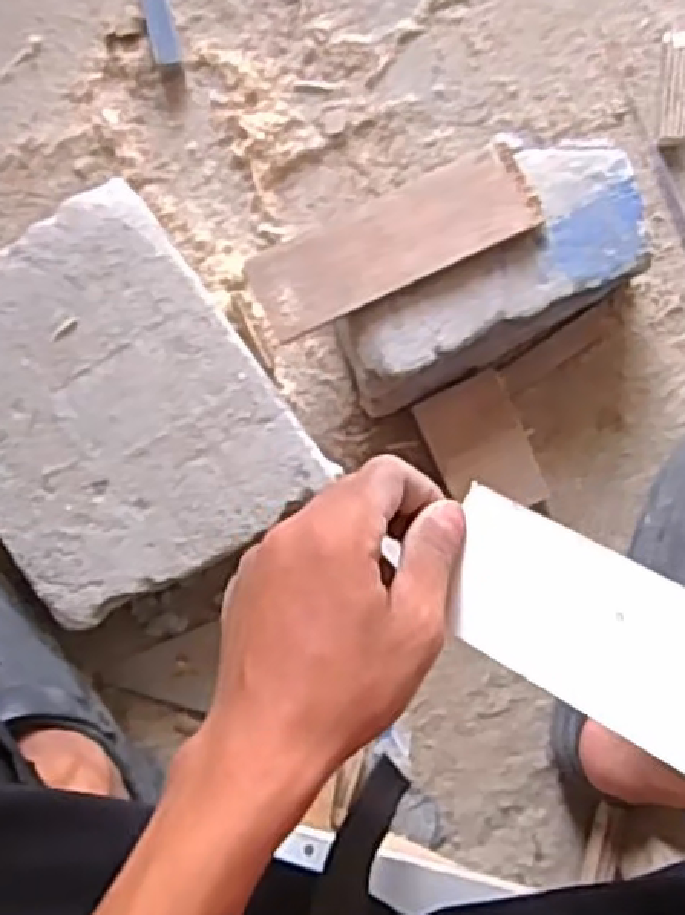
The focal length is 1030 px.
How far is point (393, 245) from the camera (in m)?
0.642
